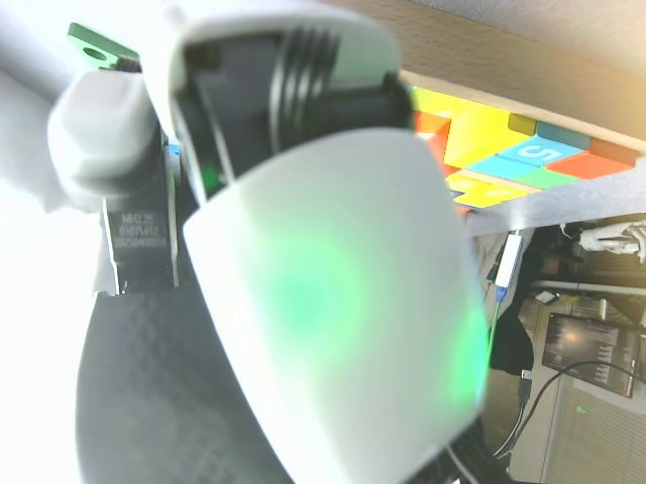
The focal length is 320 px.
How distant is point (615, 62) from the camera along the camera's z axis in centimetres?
14.1

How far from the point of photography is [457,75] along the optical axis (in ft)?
0.45

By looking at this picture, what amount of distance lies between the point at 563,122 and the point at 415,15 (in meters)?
0.09

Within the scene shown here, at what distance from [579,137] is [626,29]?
0.05 meters

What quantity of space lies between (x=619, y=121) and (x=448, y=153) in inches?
3.51

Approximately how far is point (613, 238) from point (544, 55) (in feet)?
3.54

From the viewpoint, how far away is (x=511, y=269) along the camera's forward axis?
546 millimetres

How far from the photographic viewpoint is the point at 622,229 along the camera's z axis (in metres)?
0.88

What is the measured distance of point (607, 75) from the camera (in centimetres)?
14.5

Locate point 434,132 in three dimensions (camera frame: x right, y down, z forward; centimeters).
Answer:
(8.0, -9.4, 23.3)

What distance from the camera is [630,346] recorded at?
1567mm

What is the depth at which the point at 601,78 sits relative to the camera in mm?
144

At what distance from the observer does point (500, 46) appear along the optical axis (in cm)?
14.0

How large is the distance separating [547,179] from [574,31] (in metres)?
0.09

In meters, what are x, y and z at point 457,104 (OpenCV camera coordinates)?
(0.082, -0.096, 0.195)

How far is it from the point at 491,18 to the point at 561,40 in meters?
0.04

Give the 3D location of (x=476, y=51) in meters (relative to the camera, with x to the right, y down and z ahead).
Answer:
(0.068, -0.093, 0.139)

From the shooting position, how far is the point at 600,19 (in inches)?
4.83
